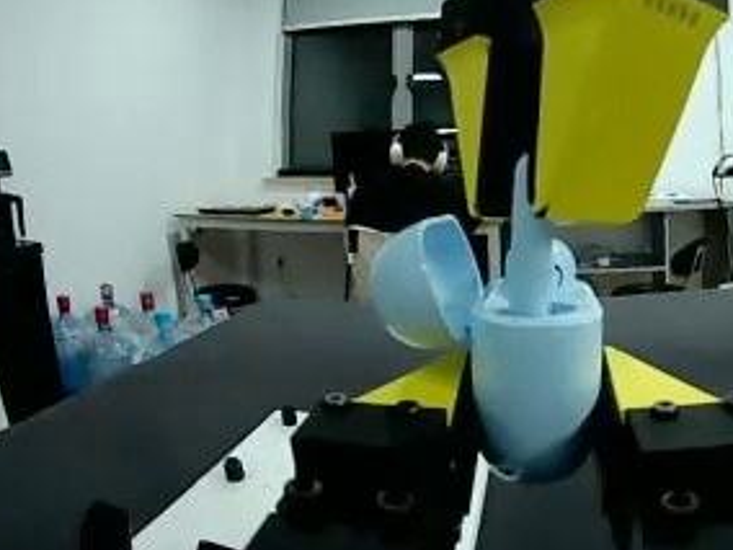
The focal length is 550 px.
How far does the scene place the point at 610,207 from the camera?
0.078 m

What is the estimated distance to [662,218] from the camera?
2.373 metres

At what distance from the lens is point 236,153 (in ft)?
10.774

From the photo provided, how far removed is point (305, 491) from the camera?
7.9cm

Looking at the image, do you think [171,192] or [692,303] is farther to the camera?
[171,192]

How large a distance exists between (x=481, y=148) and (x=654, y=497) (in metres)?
0.070

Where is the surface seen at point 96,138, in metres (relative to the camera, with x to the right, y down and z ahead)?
(-1.248, -0.510, 2.187)

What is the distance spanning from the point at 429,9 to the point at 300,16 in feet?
2.782

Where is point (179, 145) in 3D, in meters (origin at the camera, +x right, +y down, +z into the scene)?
(-1.031, -0.618, 2.754)

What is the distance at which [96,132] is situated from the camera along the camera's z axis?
7.165ft

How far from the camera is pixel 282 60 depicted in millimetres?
3219

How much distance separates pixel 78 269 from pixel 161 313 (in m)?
0.703

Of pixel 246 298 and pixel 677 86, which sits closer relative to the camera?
pixel 677 86

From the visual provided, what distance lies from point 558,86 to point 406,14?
3.211 meters

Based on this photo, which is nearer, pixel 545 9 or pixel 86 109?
pixel 545 9

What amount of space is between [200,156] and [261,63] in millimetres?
768

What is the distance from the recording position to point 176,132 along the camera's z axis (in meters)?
2.721

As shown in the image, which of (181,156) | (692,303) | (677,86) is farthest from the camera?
(181,156)

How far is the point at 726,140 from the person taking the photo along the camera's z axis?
2.375 metres

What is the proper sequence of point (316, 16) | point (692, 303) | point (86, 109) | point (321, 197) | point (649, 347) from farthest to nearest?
point (316, 16) → point (321, 197) → point (86, 109) → point (692, 303) → point (649, 347)

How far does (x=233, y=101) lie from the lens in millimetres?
3195

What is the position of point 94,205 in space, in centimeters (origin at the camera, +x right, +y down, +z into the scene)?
(-123.5, -22.4, 220.8)

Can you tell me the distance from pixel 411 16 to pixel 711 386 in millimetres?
3005
